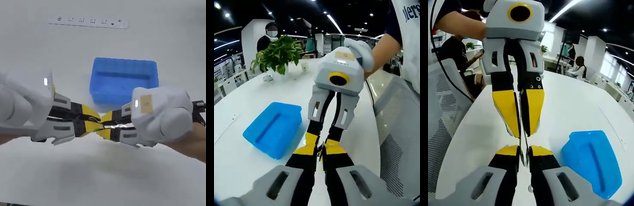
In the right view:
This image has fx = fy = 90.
Along the optical axis, the spot at pixel 575,89 is offset behind the spot at pixel 589,141 by 32.7 cm.
Along the optical axis, the spot at pixel 481,121 is offset behind the spot at pixel 523,74 by 9.9 cm.
Along the optical axis, the spot at pixel 577,89 is offset behind the spot at pixel 560,127 by 29.4 cm.
In camera coordinates, the spot at pixel 453,78 has a depth of 17.4 cm.
